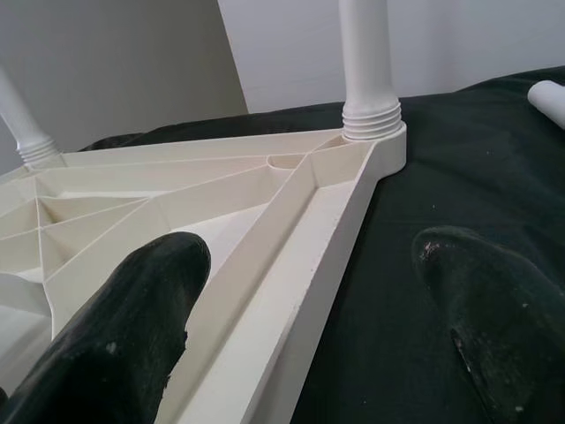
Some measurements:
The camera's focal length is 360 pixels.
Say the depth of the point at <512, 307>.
roughly 2.6 inches
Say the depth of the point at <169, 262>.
roughly 3.1 inches
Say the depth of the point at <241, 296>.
roughly 6.8 inches
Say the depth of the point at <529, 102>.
roughly 13.2 inches
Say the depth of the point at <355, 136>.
roughly 9.9 inches
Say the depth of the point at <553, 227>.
roughly 6.8 inches
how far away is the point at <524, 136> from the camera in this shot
roughly 10.6 inches
